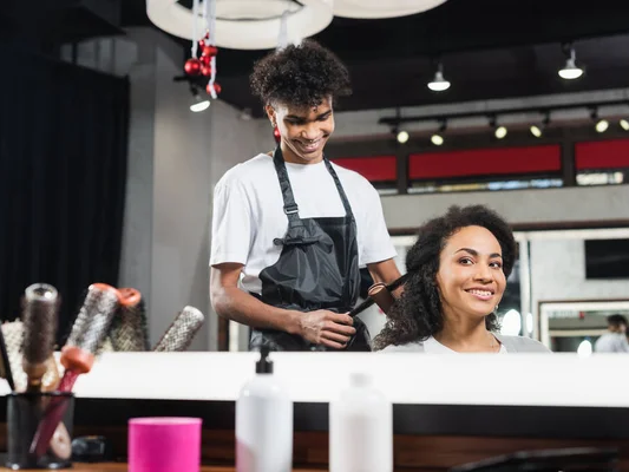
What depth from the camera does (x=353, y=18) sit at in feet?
6.31

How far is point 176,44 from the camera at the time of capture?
2020mm

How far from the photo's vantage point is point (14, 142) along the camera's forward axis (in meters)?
2.69

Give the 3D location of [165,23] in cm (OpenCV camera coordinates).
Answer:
(-37, -53, 198)

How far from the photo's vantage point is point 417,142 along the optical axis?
1911mm

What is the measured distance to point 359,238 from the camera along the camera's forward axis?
182 cm

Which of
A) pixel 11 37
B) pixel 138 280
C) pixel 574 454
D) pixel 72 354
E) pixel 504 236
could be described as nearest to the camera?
pixel 574 454

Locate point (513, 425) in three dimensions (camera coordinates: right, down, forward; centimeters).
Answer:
(32, 30, 128)

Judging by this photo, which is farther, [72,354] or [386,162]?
[386,162]

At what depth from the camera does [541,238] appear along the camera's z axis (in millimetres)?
1730

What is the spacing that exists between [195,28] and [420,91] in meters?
0.57

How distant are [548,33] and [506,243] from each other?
55 cm

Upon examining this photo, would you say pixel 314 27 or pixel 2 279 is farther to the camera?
pixel 2 279

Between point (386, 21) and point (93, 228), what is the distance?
3.70ft

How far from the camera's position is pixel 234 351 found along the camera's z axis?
5.76 ft

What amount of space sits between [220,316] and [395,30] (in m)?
0.82

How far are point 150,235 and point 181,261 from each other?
280 millimetres

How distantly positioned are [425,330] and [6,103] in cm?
178

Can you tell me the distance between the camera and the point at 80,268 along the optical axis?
238 centimetres

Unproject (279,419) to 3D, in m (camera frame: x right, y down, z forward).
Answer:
(-0.05, 0.28, 1.23)

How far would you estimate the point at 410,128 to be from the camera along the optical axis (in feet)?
6.22

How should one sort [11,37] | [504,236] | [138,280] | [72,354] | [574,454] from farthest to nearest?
[11,37], [138,280], [504,236], [72,354], [574,454]
